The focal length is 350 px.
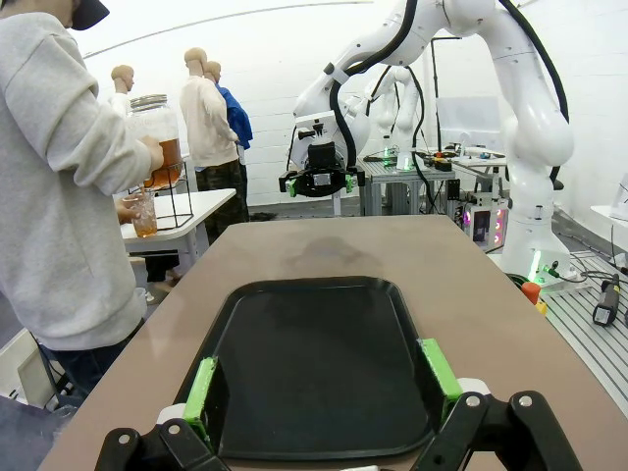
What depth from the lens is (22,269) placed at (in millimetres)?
411

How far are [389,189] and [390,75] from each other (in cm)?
95.5

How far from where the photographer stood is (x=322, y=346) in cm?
43.2

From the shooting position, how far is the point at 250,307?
52.8cm

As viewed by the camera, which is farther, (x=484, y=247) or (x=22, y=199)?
(x=484, y=247)

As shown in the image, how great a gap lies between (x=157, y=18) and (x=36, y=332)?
14.389ft

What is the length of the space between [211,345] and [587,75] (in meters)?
3.383

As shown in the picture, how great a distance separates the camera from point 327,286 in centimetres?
57.3

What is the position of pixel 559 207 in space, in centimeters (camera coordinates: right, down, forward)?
(275.8, -55.6, 343.7)

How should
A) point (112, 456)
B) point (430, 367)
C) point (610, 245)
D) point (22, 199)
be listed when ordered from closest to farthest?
point (112, 456) → point (430, 367) → point (22, 199) → point (610, 245)

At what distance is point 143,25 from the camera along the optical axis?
3.282 metres

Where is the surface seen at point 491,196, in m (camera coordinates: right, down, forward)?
(1.303, -0.452, 2.490)

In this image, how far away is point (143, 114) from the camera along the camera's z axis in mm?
816

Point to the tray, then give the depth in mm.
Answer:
[314, 363], 403 mm

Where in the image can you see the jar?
[166, 145]

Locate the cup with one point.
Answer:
[143, 213]

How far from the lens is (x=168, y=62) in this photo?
3.574 meters

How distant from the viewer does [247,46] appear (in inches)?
143.14

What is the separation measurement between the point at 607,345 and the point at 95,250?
938 millimetres

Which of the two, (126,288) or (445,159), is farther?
(445,159)
